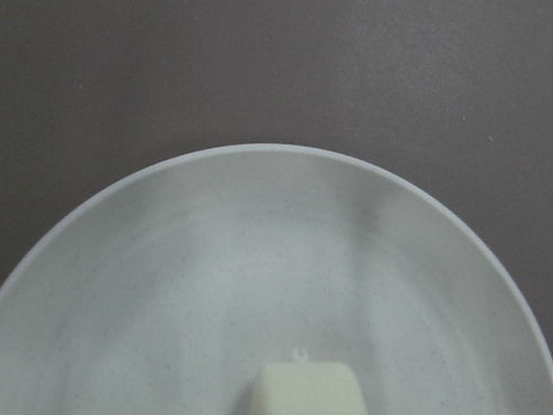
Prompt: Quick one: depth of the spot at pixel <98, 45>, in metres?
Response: The camera is separated from the spot at pixel <98, 45> by 0.221 metres.

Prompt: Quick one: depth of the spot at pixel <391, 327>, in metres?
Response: The camera is separated from the spot at pixel <391, 327> by 0.195 metres.

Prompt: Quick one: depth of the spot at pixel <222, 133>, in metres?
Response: The camera is separated from the spot at pixel <222, 133> by 0.215 metres.

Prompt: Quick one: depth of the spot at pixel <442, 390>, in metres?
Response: The camera is separated from the spot at pixel <442, 390> by 0.190 metres.

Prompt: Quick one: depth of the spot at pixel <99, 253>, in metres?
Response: The camera is separated from the spot at pixel <99, 253> by 0.181 metres.

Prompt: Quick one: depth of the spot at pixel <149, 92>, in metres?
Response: The camera is separated from the spot at pixel <149, 92> by 0.217 metres.

